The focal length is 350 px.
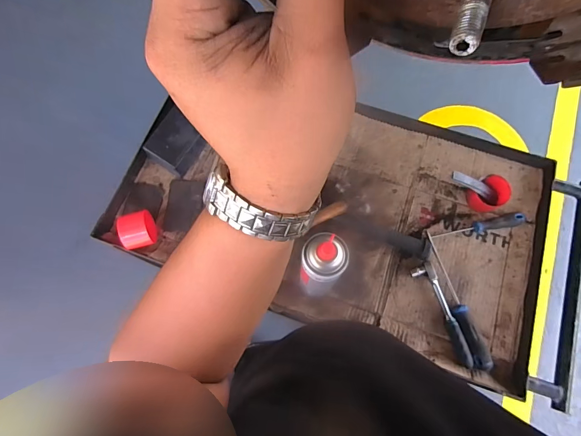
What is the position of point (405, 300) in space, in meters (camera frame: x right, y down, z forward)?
(0.215, 0.153, 0.645)

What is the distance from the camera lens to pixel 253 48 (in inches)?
4.69

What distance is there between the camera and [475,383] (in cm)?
58.3

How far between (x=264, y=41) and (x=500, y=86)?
1953mm

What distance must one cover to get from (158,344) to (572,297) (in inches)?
28.62

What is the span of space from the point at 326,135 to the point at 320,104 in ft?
0.047

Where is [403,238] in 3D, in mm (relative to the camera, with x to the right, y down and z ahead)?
(221, 40, 677)

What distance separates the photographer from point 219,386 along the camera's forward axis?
30.4 cm

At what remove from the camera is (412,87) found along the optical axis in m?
1.811

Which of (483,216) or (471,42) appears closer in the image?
(471,42)

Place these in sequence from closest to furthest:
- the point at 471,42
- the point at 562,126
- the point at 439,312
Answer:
the point at 471,42 → the point at 439,312 → the point at 562,126

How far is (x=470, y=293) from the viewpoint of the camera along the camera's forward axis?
65.2 centimetres

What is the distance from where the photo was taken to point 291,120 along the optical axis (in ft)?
0.424

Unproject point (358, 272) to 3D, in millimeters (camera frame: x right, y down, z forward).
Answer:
(131, 104, 661)

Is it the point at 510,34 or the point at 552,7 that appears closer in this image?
the point at 552,7

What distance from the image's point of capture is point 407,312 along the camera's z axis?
2.094 feet

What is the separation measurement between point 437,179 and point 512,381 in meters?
0.386

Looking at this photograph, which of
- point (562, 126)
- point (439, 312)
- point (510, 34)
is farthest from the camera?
point (562, 126)

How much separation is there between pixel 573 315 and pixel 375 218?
1.287ft

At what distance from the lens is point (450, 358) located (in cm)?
60.7

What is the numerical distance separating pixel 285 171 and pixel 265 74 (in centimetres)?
4.2

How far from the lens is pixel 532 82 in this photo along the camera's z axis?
161.3cm

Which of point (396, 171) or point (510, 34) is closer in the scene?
point (510, 34)
